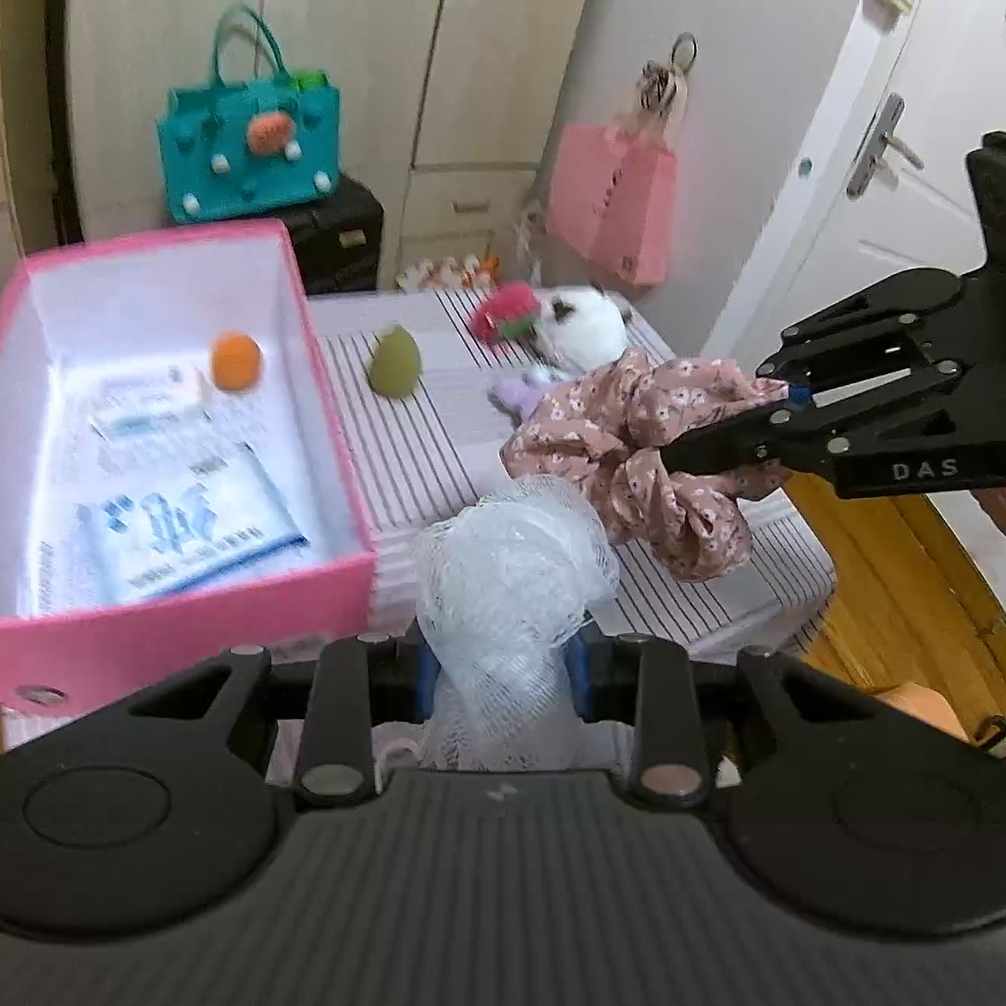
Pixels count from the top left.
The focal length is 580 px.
From what you can see, is the green sponge narrow enough to fit between fingers opened to 0.09 m? -> yep
If the robot picked up the pink box at <158, 295>, would it need to carry it left or right to reach the pink floral cloth at <597, 431>? -> right
in the image, relative to the orange ball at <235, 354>, is the green sponge left or right? -> right
